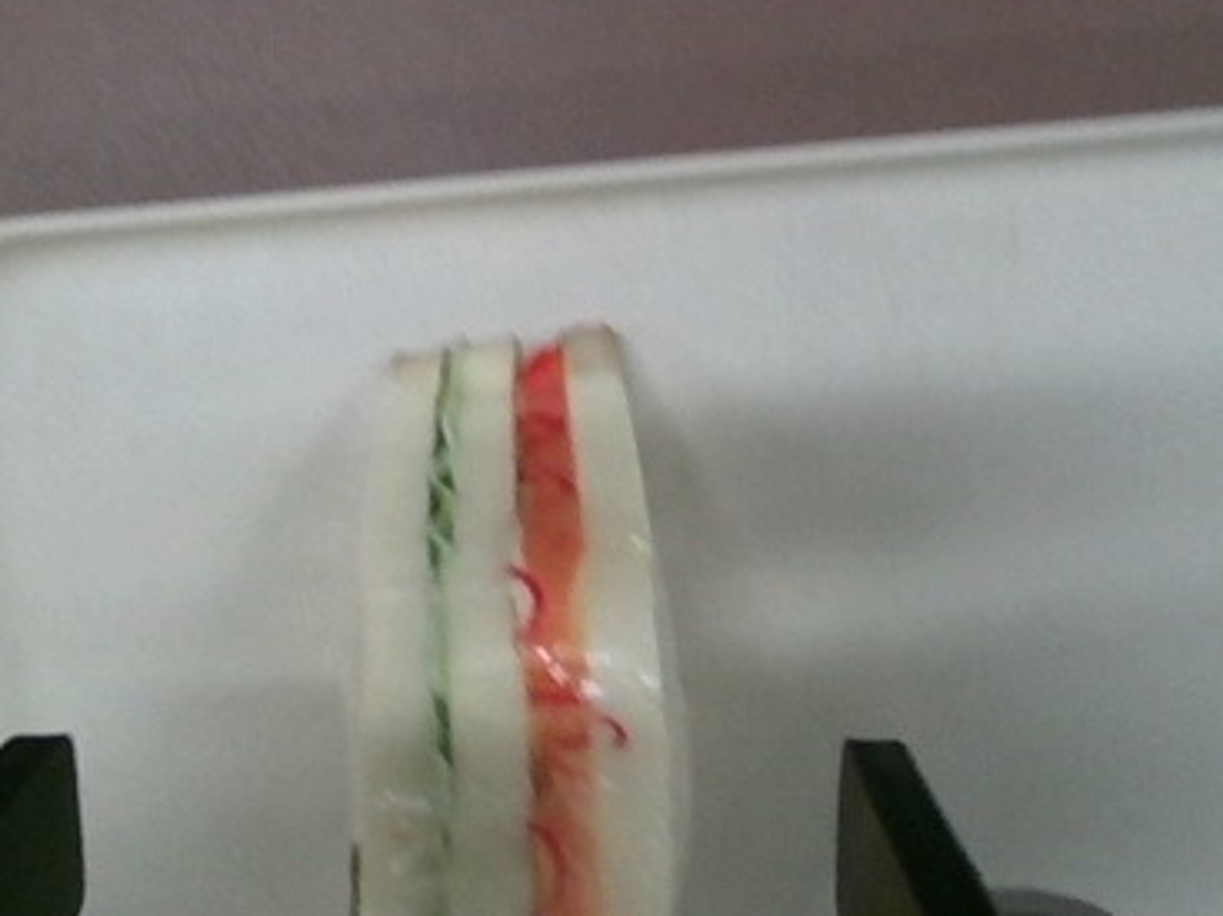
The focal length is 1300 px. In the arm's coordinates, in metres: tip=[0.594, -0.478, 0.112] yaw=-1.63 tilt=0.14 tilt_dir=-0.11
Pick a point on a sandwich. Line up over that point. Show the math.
Sandwich: pixel (508, 697)
Where the gripper would land: (479, 706)
Error right in the picture ≈ 0.004 m
Error up in the picture ≈ 0.000 m
Picture right, in the arm's axes = (cos(yaw), sin(yaw)) = (cos(-1.63), sin(-1.63)) = (-0.059, -0.998)
Picture up, in the arm's axes = (-sin(yaw), cos(yaw)) = (0.998, -0.059)
Move = error right × picture right + error up × picture up = 0.004 × (-0.059, -0.998) + 0.000 × (0.998, -0.059) = (0.000, -0.004) m
Goal = tip + move = (0.594, -0.478) + (0.000, -0.004) = (0.594, -0.482) m
Distance to move = √(0.000² + (-0.004)²) = 0.004 m
Already lined up (within 0.02 m)? 0.004 < 0.02, so yes
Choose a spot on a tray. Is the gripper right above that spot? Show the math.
Tray: pixel (1158, 461)
Where the gripper would land: (479, 706)
Error right in the picture ≈ 0.138 m
Error up in the picture ≈ 0.022 m
Picture right, in the arm's axes = (cos(yaw), sin(yaw)) = (cos(-1.63), sin(-1.63)) = (-0.059, -0.998)
Picture up, in the arm's axes = (-sin(yaw), cos(yaw)) = (0.998, -0.059)
Move = error right × picture right + error up × picture up = 0.138 × (-0.059, -0.998) + 0.022 × (0.998, -0.059) = (0.014, -0.139) m
Goal = tip + move = (0.594, -0.478) + (0.014, -0.139) = (0.608, -0.617) m
Distance to move = √(0.014² + (-0.139)²) = 0.140 m
Lined up (within 0.02 m)? 0.140 ≥ 0.02, so no
